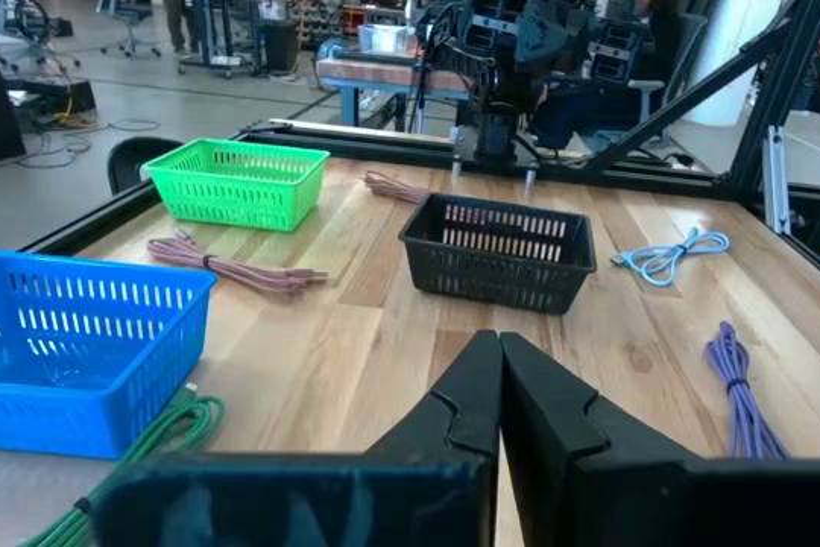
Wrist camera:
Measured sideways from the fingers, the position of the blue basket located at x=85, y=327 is 26.2 cm left.
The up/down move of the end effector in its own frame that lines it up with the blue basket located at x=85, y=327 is 8.9 cm down.
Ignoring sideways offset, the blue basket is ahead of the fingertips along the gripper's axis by 20.1 cm.
